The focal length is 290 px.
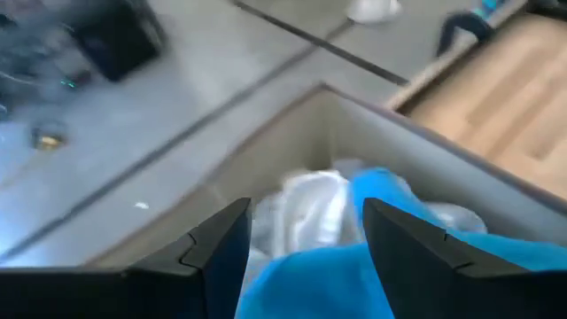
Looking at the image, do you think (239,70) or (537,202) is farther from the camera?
(239,70)

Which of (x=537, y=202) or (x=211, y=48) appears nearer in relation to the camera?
(x=537, y=202)

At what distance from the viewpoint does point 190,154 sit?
1.785 metres

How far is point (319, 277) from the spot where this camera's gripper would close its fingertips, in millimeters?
115

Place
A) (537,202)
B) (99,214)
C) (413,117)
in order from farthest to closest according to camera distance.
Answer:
(99,214) > (413,117) > (537,202)

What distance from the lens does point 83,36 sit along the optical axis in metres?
2.130

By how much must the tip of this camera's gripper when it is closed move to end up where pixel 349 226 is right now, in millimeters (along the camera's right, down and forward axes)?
(40, 31, 115)

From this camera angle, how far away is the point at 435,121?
467 mm

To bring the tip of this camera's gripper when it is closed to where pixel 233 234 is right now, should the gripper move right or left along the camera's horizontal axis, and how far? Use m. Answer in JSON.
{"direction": "left", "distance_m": 0.024}

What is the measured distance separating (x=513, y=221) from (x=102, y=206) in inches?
77.22

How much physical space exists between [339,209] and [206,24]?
9.768 ft

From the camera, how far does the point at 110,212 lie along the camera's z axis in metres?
1.652

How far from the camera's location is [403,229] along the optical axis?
0.254 feet

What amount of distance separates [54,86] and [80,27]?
0.803 meters

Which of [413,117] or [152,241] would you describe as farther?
[413,117]

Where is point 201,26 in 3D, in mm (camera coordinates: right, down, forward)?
(-811, -1310, 2750)

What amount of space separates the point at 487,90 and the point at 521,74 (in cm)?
6.9

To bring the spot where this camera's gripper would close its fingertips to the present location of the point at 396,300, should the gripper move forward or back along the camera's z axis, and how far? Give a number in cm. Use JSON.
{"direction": "back", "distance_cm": 2.8}

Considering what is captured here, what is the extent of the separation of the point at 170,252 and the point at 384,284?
0.064 meters

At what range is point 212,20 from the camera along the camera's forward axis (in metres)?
2.766

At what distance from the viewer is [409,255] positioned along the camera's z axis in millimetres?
74

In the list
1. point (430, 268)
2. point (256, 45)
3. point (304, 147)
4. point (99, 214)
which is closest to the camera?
point (430, 268)

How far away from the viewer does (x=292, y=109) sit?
26.4cm

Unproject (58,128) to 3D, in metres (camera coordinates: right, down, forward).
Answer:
(-1.790, -0.261, 2.241)

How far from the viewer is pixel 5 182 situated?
1.996m

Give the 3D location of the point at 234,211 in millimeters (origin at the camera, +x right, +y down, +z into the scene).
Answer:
(-16, 15, 90)

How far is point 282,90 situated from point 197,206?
179.8cm
